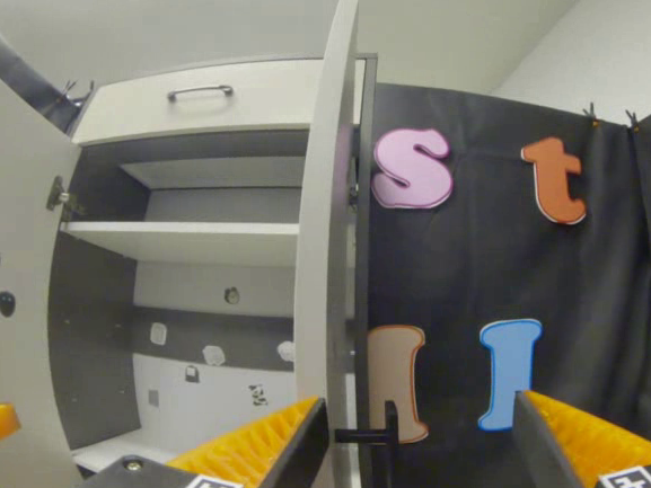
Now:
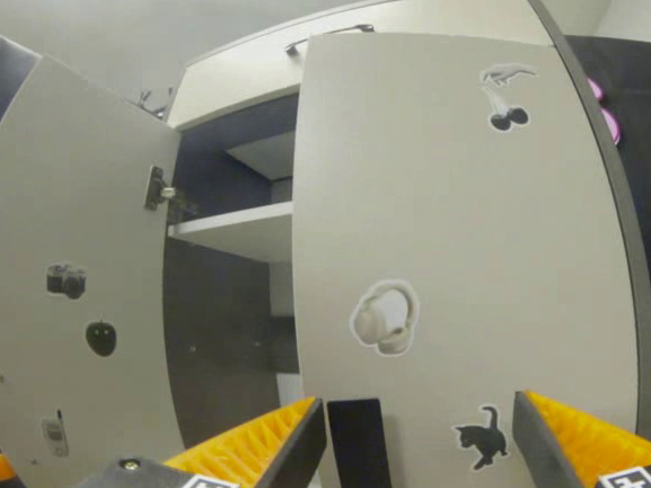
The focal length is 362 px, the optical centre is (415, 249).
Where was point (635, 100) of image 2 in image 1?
[480, 160]
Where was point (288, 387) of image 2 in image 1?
[143, 366]
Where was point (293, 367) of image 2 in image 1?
[142, 352]
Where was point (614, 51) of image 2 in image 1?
[480, 109]
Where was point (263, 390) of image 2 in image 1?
[120, 365]
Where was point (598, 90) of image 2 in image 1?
[444, 147]
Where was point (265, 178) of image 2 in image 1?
[146, 188]
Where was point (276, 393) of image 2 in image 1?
[132, 370]
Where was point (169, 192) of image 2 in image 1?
[65, 196]
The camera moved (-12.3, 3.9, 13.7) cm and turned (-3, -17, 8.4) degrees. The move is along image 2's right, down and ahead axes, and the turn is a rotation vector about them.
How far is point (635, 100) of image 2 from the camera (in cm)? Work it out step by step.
Same point in image 1: (480, 160)
Lens distortion: too large to triangulate
Depth by eye ≈ 64.1 cm
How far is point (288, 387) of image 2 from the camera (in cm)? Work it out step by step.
Same point in image 1: (143, 366)
Lens distortion: too large to triangulate
Depth by eye ≈ 58.1 cm
